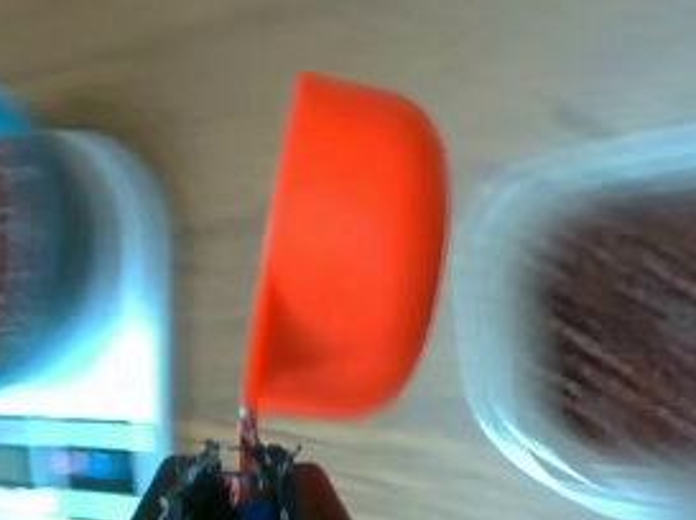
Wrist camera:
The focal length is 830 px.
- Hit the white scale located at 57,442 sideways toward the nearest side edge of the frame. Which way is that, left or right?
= left
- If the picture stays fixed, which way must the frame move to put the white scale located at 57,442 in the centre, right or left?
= left
